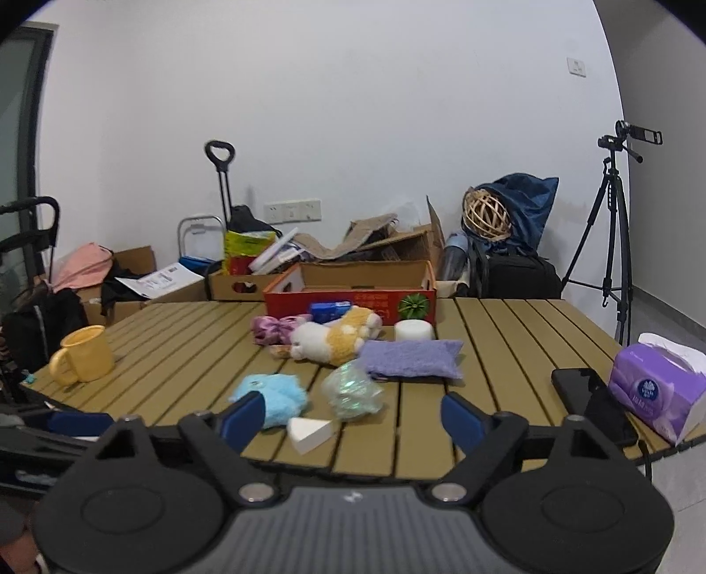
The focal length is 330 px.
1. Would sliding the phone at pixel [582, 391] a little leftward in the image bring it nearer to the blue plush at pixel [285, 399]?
yes
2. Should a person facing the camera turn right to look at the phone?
no
